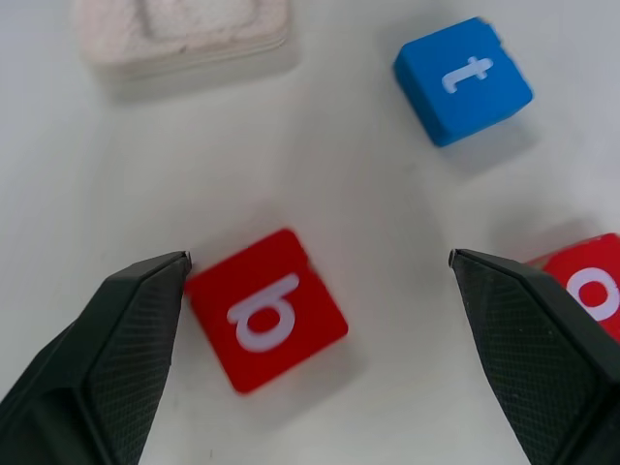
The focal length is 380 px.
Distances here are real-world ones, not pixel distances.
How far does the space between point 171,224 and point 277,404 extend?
2.19 inches

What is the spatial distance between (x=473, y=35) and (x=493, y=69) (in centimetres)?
1.2

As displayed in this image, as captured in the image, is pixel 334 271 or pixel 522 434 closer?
pixel 522 434

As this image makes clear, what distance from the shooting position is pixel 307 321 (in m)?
0.097

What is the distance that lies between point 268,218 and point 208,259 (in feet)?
0.066

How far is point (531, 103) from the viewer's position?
12.0 cm

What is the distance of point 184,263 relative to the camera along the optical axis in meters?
0.099

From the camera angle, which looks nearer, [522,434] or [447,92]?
[522,434]

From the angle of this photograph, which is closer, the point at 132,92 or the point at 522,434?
the point at 522,434

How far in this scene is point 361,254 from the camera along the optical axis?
0.107 m

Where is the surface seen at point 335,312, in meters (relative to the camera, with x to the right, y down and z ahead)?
(0.008, 0.021, 0.098)

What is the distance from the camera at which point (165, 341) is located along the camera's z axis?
8.4 cm

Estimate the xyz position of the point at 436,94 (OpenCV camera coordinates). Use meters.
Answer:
(0.038, -0.039, 0.109)

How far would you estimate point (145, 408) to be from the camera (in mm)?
74

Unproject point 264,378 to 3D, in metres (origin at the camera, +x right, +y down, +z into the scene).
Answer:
(-0.010, 0.036, 0.093)

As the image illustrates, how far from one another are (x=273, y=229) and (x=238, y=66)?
0.167ft

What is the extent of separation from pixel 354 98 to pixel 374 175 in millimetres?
25

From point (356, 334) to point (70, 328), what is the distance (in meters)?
0.067

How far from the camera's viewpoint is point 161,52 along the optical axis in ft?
0.362

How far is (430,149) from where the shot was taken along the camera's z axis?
11.6 cm

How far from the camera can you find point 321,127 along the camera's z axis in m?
0.115
